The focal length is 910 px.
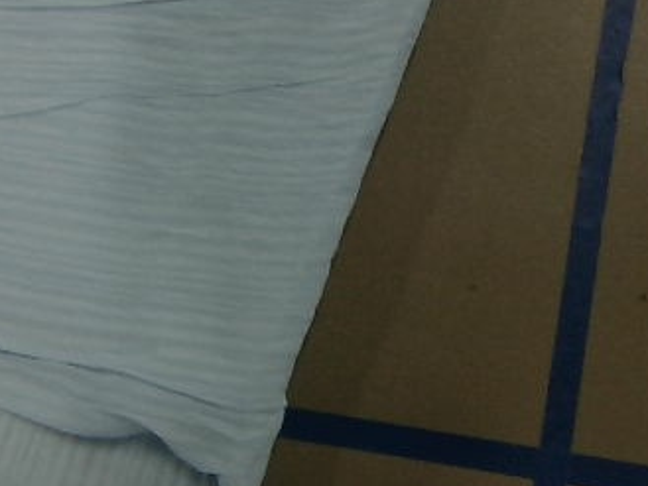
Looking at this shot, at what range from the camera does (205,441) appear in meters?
0.283

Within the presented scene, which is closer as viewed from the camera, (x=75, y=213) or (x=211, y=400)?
(x=211, y=400)

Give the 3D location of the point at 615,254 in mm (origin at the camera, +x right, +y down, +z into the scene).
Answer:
(93, 4, 285)

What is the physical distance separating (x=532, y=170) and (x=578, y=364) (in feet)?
0.209

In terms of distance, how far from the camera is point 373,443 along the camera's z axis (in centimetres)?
28.9

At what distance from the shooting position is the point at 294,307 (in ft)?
0.954

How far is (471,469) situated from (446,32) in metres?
0.142

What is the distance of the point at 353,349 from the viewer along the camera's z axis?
0.960ft

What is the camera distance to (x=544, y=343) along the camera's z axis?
28.5 cm

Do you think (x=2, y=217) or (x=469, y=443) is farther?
(x=2, y=217)

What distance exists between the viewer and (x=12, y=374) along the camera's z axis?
302 mm

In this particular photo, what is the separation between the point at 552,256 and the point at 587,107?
51mm

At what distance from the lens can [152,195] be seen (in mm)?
305

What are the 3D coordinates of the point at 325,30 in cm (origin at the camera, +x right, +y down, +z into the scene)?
(0.1, -7.1, 30.1)

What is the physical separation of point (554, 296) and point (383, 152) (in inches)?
2.85

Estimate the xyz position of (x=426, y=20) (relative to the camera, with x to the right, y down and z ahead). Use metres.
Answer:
(0.034, -0.075, 0.302)

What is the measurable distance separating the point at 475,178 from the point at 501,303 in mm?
42

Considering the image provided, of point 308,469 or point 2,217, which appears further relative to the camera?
point 2,217

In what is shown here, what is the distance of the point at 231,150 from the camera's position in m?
0.302

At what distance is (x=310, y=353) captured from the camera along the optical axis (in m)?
0.294

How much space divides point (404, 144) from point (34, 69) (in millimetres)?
128
